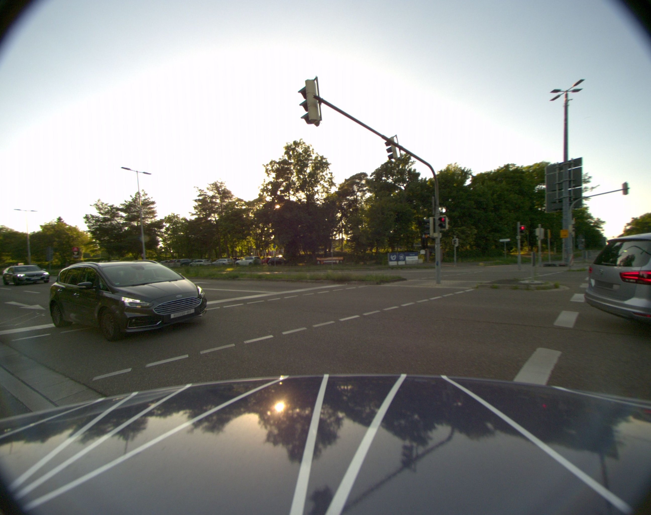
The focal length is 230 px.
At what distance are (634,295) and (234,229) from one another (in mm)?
56768

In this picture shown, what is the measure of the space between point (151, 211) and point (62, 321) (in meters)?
50.3

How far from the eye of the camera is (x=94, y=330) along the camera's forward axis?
477 centimetres

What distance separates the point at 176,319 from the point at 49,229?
9448cm

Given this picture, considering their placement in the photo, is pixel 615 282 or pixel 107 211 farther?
pixel 107 211

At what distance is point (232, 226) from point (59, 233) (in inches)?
2115

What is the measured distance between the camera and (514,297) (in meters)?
7.72

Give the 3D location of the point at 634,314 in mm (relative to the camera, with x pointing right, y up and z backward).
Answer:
(4472, -789, -3321)

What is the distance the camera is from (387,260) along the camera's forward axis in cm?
2987

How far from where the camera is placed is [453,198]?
36493 millimetres

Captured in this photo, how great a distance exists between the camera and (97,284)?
495 cm

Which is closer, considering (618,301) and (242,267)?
(618,301)

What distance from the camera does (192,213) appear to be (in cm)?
6081

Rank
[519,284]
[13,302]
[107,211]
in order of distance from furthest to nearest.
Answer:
[107,211], [13,302], [519,284]

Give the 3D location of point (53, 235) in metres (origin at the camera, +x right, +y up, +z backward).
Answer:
(-74.54, 6.77, -62.31)

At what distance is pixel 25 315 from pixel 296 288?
986cm

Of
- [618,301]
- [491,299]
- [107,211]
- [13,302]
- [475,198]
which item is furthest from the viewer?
[107,211]

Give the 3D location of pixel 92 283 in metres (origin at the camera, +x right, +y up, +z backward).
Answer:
(-5.15, -0.51, -5.03)

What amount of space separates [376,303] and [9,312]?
46.0ft

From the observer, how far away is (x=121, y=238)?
41.7m

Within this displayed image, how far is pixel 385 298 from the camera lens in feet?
27.1

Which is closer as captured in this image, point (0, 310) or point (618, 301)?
point (618, 301)

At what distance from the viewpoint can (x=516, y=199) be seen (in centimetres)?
3928
